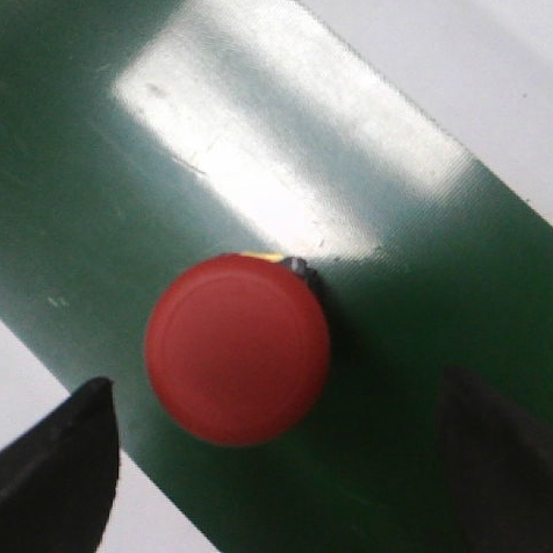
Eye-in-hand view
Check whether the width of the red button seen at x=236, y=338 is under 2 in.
Yes

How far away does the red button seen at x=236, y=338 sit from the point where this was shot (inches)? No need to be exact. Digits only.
5

